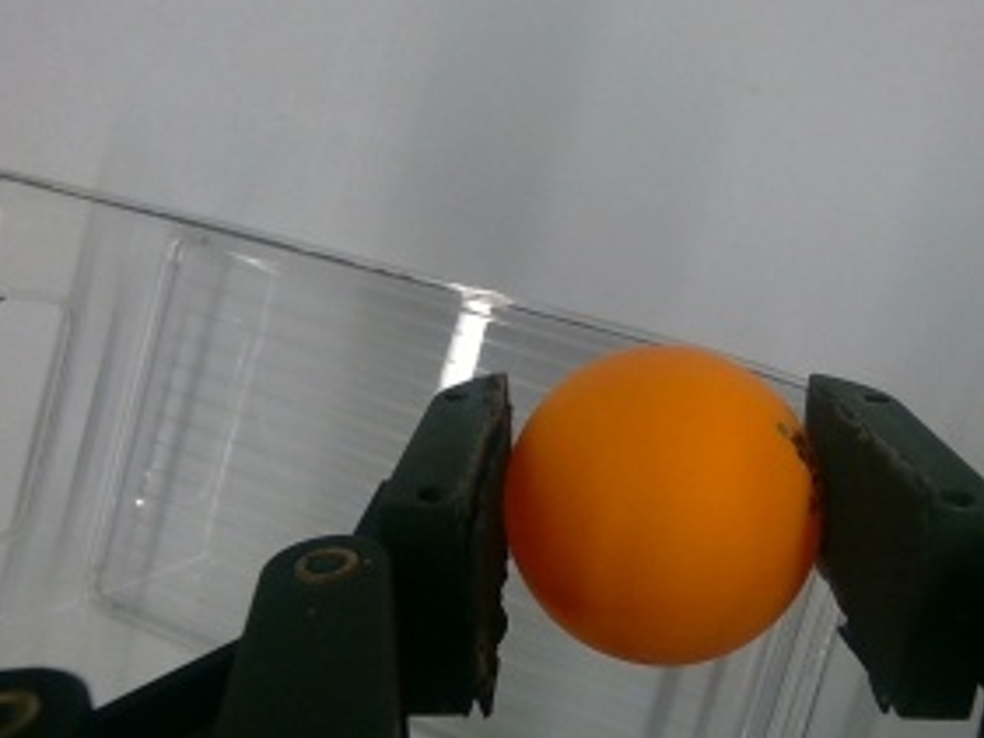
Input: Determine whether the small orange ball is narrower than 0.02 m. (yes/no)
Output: No.
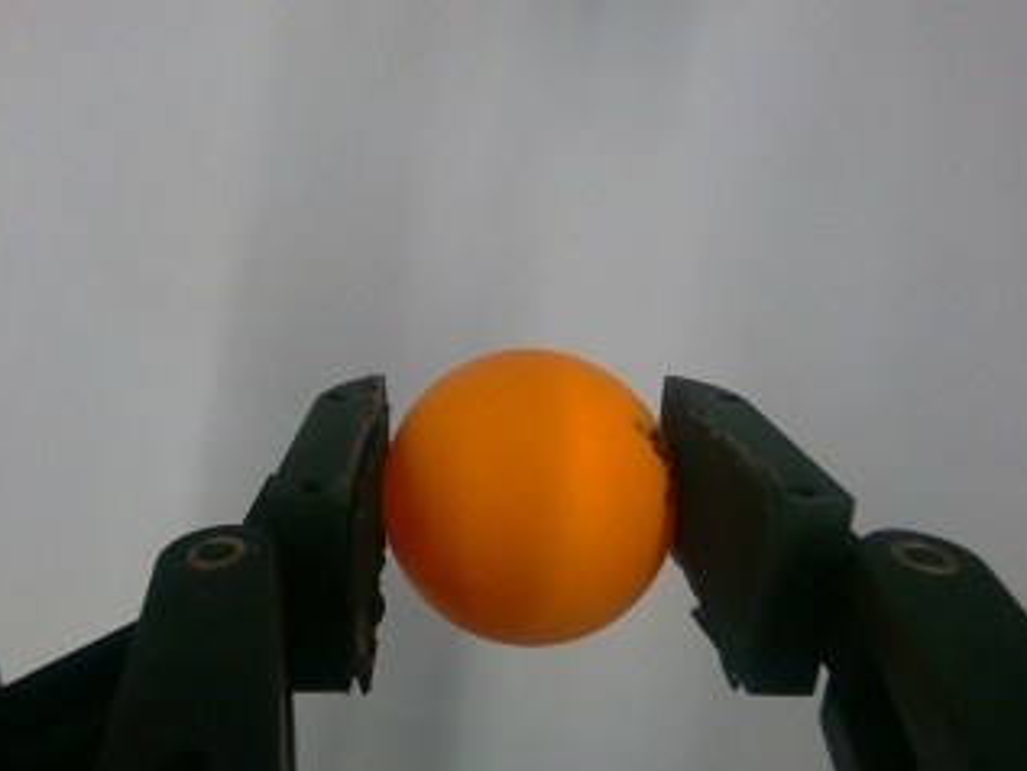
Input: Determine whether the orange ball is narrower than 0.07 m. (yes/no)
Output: Yes.
